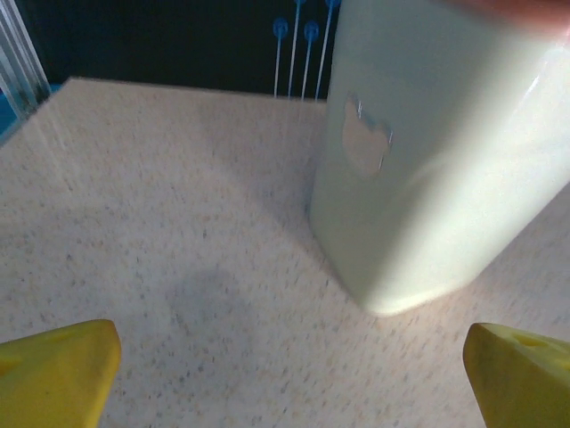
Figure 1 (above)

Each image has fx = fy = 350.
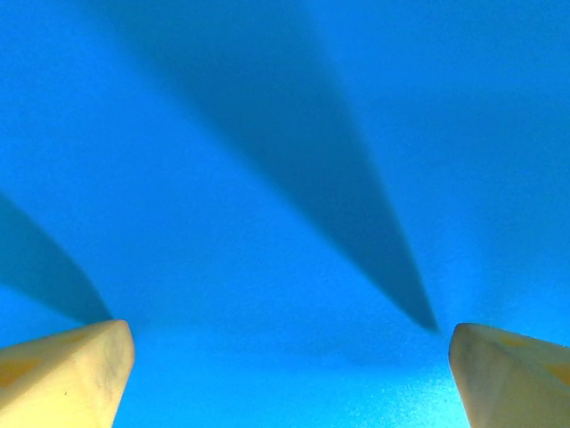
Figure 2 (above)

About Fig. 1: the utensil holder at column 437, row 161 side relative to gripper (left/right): right
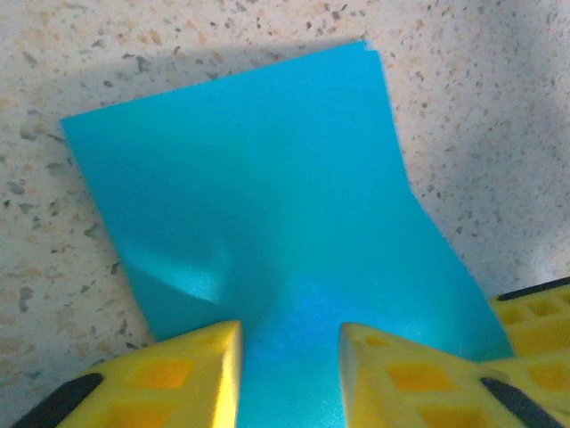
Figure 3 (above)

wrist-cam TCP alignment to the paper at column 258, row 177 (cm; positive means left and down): [1, -4]
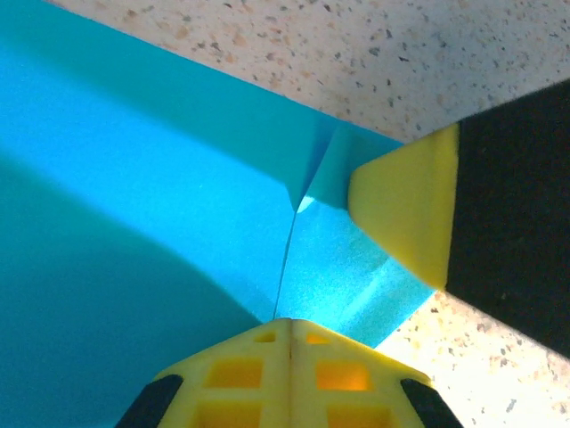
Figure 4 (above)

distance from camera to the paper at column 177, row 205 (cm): 9
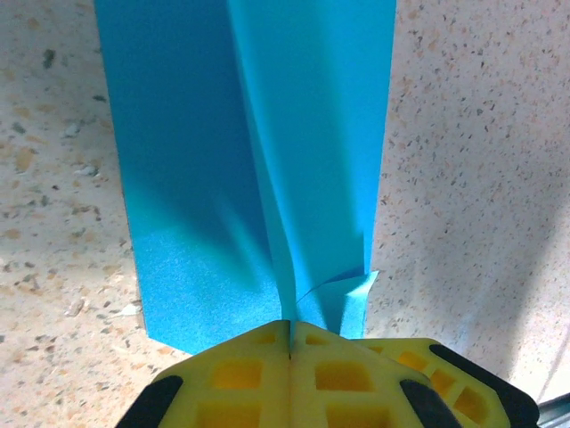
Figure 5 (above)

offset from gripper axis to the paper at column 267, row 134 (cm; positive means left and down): [1, -5]
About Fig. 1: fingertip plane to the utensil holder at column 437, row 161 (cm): 9
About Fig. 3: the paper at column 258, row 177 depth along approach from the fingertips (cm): 2
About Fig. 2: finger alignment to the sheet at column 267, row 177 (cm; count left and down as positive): [1, -4]
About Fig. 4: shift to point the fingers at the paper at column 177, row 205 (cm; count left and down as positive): [3, -3]
